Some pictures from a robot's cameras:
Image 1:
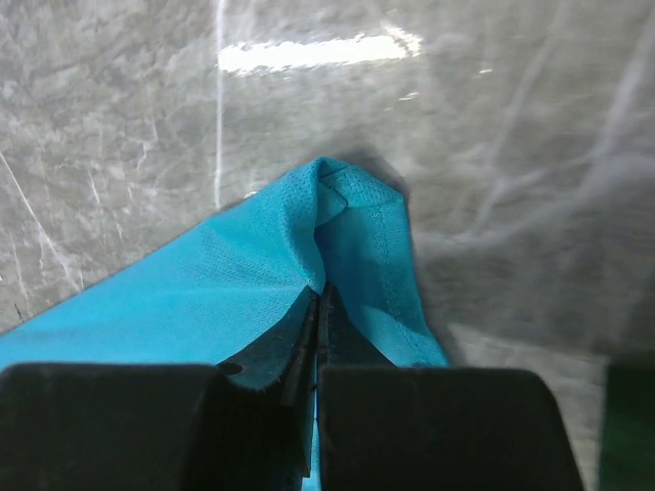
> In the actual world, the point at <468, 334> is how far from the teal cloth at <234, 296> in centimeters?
~10.0 centimeters
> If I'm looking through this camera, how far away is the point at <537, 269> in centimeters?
~12.1 centimeters
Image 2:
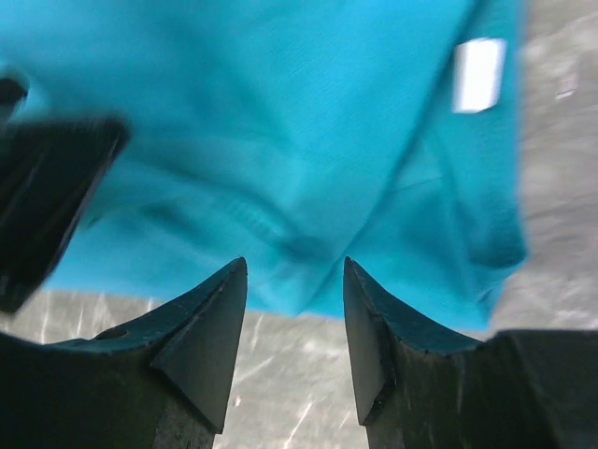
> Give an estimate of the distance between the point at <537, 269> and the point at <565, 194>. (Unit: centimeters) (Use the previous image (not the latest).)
~2.5 centimeters
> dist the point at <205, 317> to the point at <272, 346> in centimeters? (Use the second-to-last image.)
~11.9 centimeters
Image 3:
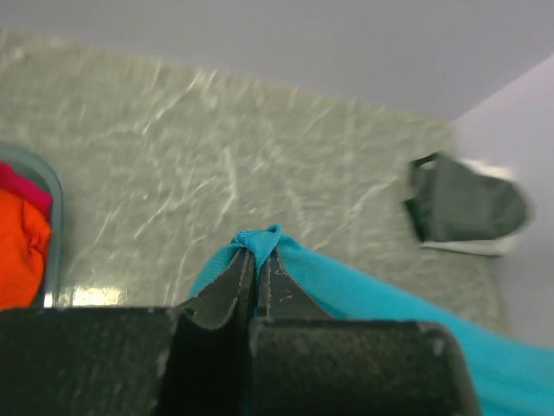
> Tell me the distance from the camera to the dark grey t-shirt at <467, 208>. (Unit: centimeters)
~70.1 centimeters
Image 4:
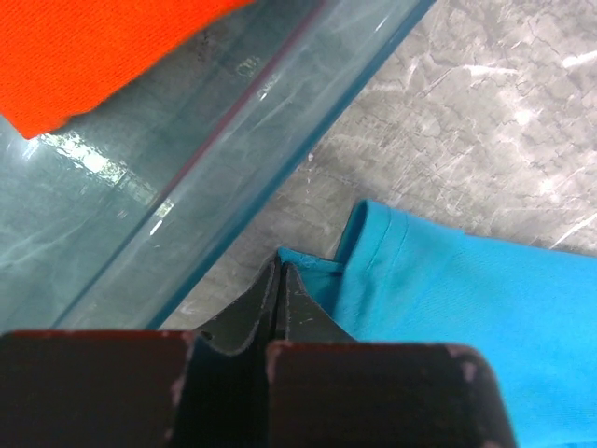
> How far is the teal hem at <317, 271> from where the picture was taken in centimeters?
~15.5 centimeters
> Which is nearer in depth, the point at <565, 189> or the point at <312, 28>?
the point at <312, 28>
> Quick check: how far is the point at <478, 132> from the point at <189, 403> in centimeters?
~15.7 centimeters
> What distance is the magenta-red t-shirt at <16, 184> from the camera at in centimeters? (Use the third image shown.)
~39.5 centimeters
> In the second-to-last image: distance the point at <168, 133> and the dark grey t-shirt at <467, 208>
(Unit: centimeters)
~61.0 centimeters
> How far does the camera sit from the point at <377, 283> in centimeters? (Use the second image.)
~11.6 centimeters
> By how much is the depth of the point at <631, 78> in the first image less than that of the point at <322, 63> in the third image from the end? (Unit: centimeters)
6.0 centimeters
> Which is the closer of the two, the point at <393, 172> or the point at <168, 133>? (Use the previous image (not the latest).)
the point at <168, 133>
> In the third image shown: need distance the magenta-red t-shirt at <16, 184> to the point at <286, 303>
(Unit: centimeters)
~44.2 centimeters
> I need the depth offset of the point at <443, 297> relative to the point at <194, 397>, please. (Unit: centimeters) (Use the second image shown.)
~9.9 centimeters
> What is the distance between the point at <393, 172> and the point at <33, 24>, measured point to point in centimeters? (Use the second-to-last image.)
~72.9 centimeters
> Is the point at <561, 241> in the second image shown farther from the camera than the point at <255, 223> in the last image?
yep
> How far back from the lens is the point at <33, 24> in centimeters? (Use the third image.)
~53.4 centimeters
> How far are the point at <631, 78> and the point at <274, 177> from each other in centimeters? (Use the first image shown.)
~10.6 centimeters
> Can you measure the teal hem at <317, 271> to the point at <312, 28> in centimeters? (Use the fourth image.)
~9.2 centimeters
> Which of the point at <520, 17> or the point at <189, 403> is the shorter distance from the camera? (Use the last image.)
the point at <189, 403>
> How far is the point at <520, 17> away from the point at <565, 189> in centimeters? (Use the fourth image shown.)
~8.1 centimeters
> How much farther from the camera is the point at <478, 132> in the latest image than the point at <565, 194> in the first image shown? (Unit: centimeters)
4.5 centimeters
